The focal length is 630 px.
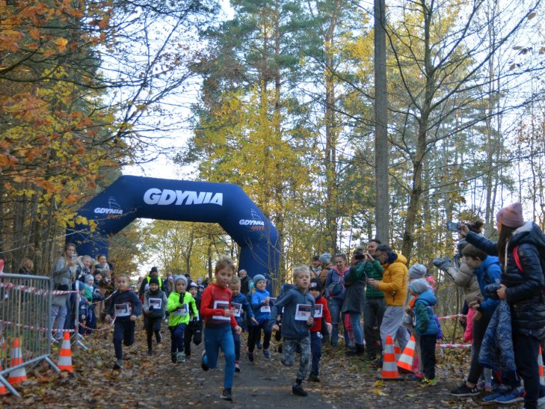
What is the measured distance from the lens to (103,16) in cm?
944

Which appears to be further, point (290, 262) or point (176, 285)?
point (290, 262)

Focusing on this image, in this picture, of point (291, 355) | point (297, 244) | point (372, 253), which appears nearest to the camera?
point (291, 355)

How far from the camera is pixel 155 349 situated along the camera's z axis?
14829mm

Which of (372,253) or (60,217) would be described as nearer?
(372,253)

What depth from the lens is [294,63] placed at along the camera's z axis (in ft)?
111

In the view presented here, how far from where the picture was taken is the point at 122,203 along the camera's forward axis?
65.3 ft

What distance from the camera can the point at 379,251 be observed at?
35.1ft

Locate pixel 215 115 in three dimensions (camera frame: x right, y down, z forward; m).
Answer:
(-1.91, -2.99, 21.03)

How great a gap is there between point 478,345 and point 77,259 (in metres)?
9.49

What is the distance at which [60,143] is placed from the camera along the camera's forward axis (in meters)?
11.9

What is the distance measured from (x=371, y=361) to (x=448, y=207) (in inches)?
615

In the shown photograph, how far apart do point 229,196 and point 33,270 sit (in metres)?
8.36

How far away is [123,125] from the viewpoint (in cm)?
1188

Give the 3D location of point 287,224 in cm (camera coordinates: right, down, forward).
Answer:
(65, 88, 2720)

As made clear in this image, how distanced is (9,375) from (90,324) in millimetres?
8859

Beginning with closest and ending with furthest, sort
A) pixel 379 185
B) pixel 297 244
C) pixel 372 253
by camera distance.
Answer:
pixel 372 253 < pixel 379 185 < pixel 297 244

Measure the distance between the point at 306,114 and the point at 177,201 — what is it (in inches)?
548

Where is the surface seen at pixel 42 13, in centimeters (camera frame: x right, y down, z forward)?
(-306, -255, 828)

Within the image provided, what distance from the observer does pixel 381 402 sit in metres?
7.99

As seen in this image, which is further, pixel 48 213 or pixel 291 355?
pixel 48 213

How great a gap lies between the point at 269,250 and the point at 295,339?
12.1m

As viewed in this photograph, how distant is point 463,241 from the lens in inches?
313
